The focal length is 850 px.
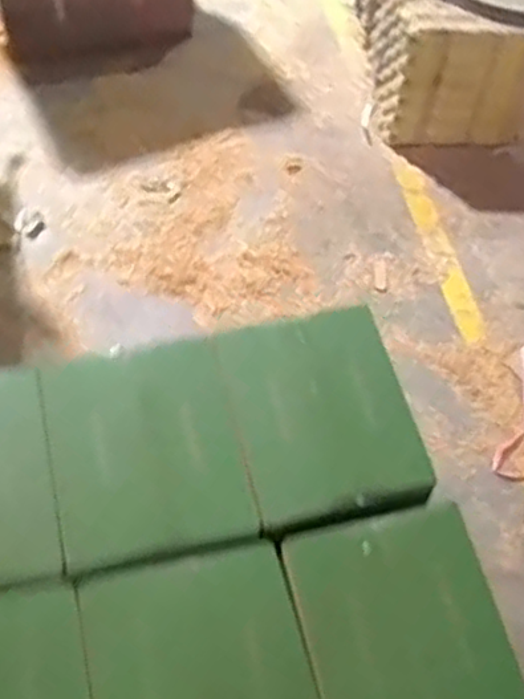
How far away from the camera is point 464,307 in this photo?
1.736 metres

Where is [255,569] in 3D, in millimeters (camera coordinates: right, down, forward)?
(-6, 211, 805)

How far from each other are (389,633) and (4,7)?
2.071 meters

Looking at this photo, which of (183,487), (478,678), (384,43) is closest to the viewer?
(478,678)

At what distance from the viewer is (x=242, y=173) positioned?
1.992 meters

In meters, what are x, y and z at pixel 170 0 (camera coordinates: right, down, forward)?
(-0.231, -0.895, 2.286)

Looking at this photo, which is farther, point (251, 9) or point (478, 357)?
point (251, 9)

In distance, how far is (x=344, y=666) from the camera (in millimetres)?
763

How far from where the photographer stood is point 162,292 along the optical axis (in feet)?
5.733

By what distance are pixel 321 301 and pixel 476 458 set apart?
1.518 ft

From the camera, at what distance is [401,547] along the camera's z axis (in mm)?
820

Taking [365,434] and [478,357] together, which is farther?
[478,357]

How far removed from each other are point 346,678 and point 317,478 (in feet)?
0.711

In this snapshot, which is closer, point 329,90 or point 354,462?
point 354,462

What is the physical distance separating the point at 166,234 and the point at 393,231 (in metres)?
0.493

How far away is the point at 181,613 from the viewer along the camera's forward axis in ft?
2.521

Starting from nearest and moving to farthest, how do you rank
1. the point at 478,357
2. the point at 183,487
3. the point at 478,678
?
the point at 478,678
the point at 183,487
the point at 478,357

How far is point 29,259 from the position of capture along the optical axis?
174.2 cm

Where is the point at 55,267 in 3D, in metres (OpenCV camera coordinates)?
(-0.407, -0.160, 1.735)

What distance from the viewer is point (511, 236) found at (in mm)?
1853

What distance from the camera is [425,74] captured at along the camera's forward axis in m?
1.947

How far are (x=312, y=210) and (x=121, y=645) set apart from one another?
52.35 inches

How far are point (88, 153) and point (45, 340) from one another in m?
0.984
